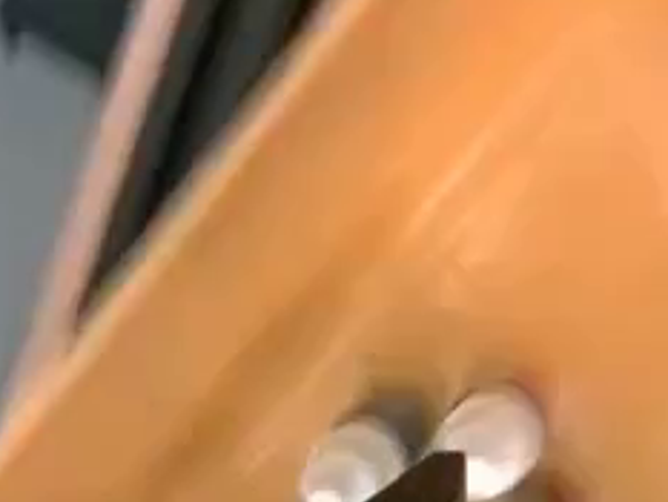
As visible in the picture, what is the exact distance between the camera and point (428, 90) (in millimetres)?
190

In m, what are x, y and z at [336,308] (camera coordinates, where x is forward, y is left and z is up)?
(0.203, -0.001, -0.012)

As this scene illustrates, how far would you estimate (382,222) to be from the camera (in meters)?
0.198

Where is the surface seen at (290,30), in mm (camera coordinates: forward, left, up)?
(201, 8, 45)

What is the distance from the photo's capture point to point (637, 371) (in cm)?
18.9

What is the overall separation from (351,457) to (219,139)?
2.80 inches

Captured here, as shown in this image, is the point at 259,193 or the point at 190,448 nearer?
the point at 259,193

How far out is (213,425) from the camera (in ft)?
0.673

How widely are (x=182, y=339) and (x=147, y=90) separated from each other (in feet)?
0.192

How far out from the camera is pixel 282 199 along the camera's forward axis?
0.576 feet

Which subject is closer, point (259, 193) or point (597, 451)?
point (259, 193)

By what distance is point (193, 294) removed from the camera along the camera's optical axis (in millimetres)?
165

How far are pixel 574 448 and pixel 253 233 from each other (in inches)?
3.25

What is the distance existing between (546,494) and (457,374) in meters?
0.033

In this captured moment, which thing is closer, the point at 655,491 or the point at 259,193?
the point at 259,193

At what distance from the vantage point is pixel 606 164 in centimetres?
18.9

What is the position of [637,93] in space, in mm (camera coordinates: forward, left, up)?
(186, -62, 33)

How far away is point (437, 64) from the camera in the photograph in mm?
189

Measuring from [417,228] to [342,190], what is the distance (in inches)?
0.76

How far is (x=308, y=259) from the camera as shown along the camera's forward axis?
195mm

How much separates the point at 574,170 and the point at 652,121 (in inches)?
0.74
